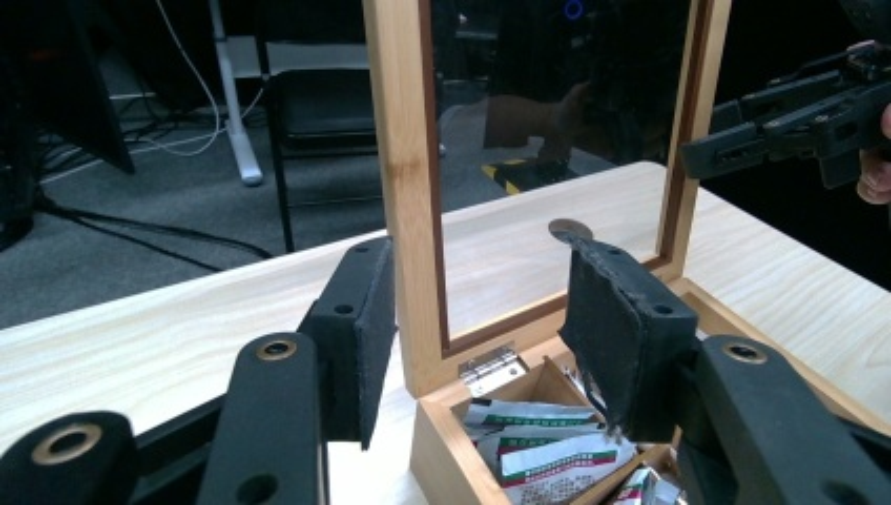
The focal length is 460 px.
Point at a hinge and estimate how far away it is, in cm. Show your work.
Pixel: (490, 371)
Endpoints: (483, 353), (499, 385)
Size in pixels = √((499 − 483)² + (385 − 353)²) = 36 px
True size ≈ 1.9 cm
Distance from the camera = focal length × true size / size in pixels = 460 × 1.9 / 36 = 24.3 cm
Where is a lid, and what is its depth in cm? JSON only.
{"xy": [480, 257], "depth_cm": 24.0}
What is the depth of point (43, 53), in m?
1.275
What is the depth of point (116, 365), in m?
0.314
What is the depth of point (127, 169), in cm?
135.4
